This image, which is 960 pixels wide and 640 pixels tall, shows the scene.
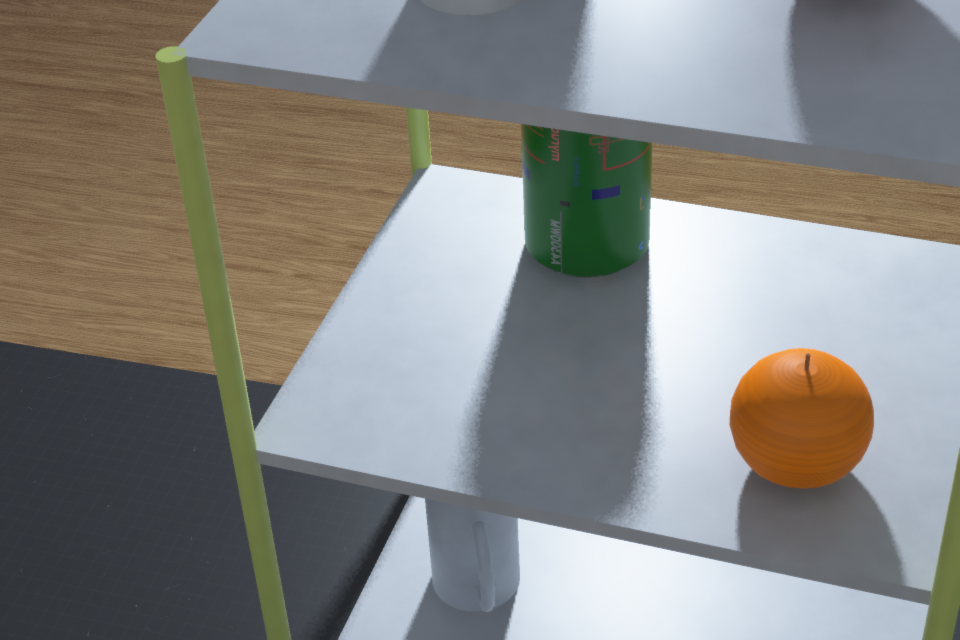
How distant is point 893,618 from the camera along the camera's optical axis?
1.207 meters

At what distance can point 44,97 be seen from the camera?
3186 mm

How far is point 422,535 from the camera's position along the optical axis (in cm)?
129.0

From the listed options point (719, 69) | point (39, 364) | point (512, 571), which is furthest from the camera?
point (39, 364)

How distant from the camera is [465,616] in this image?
122.6 centimetres

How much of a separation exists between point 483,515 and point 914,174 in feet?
1.702

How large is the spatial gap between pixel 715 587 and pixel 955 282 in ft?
0.999

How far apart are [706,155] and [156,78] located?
42.46 inches

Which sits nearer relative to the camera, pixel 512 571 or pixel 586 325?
pixel 586 325

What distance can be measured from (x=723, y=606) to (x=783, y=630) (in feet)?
0.154

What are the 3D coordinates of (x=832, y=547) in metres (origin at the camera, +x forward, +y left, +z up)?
(0.906, -0.192, -0.124)

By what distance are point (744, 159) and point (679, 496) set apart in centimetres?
205.1

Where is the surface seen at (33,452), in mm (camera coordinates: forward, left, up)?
(1397, 374, -111)

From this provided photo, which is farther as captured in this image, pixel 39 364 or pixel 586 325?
pixel 39 364

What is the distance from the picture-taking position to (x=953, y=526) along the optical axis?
837 mm

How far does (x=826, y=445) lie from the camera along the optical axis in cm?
89.5

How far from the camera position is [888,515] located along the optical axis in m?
0.923

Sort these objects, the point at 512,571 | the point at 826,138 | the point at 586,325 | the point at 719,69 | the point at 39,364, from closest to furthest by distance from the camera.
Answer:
the point at 826,138 < the point at 719,69 < the point at 586,325 < the point at 512,571 < the point at 39,364

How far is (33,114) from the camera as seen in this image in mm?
3141

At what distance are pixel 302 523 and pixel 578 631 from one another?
9.76 inches

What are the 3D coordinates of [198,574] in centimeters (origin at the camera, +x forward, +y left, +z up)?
(128.4, 21.7, -19.6)

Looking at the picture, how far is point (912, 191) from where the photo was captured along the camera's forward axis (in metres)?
2.830
